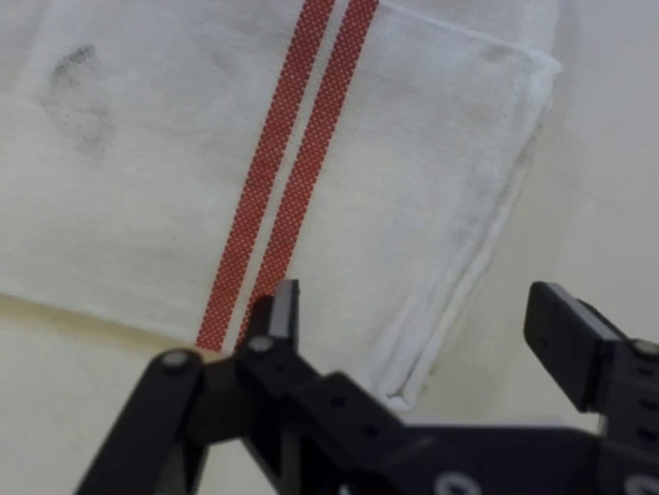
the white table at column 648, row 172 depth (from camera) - 202 mm
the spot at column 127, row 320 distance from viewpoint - 188 mm
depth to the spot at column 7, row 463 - 194 mm
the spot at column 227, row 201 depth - 184 mm
